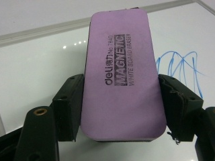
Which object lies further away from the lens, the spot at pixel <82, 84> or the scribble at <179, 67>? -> The scribble at <179, 67>.
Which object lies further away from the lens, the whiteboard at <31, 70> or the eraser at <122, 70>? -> The whiteboard.
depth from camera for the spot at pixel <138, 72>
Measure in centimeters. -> Roughly 9.0cm.
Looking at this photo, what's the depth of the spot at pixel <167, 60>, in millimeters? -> Roughly 208mm.
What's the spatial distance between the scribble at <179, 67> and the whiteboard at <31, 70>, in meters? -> Roughly 0.189m.
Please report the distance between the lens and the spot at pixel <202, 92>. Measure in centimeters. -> Roughly 18.9cm.
